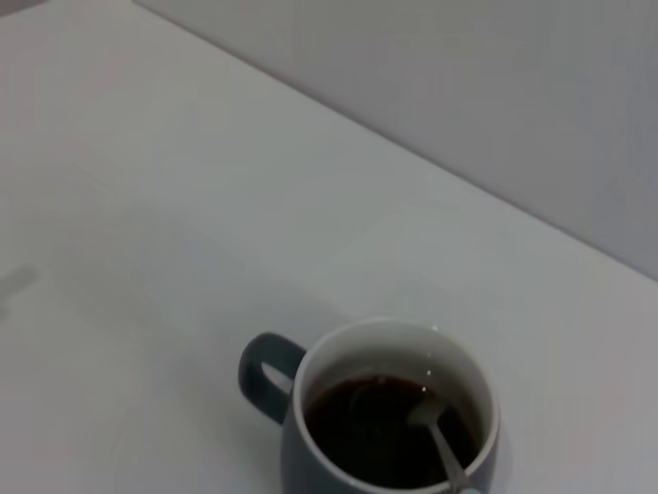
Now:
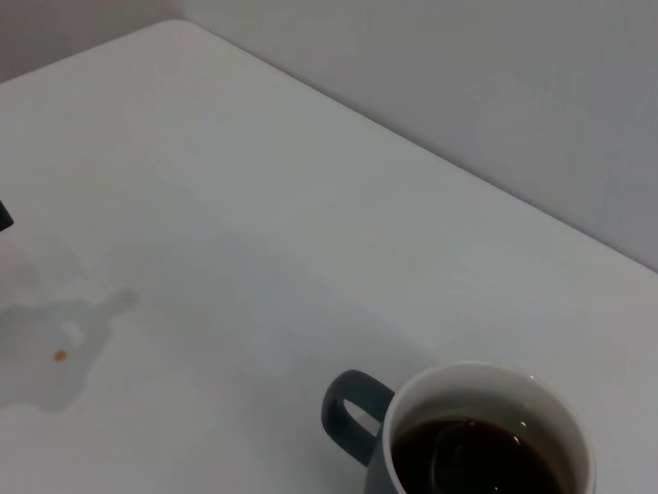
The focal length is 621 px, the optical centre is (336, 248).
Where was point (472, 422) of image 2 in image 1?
[384, 377]
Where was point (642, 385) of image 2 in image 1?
[545, 337]
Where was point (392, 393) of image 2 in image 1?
[304, 351]
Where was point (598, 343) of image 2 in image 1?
[506, 300]
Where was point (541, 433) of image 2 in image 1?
[446, 383]
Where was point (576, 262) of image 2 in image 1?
[486, 226]
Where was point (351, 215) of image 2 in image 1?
[270, 185]
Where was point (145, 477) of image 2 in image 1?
[59, 451]
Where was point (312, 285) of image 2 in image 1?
[231, 255]
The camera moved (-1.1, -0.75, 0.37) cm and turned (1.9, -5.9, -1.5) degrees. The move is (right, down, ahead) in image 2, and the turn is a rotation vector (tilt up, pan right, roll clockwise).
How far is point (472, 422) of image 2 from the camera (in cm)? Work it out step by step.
In image 1: (384, 377)
Lens distortion: small
With the camera's turn undone = (384, 377) rotated by (-1.9, 5.9, 1.5) degrees = (446, 403)
Disparity in x = 446 − 472 = -26 px
Pixels from centre = 446 − 336 = 110 px
Depth = (focal length × move right − pixels from centre × move ahead) ÷ disparity = (621 × (-1.1) − 110 × 0.37) ÷ (-26) = (-683.1 − 40.7) ÷ (-26) = -723.8 ÷ (-26) = 27.8 cm
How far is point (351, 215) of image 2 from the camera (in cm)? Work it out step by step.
In image 1: (270, 185)
Lens distortion: small
With the camera's turn undone = (270, 185) rotated by (-1.9, 5.9, 1.5) degrees = (336, 205)
Disparity in x = 336 − 351 = -15 px
Pixels from centre = 336 − 336 = 0 px
Depth = (focal length × move right − pixels from centre × move ahead) ÷ disparity = (621 × (-1.1) − 0 × 0.37) ÷ (-15) = (-683.1 − 0) ÷ (-15) = -683.1 ÷ (-15) = 45.5 cm
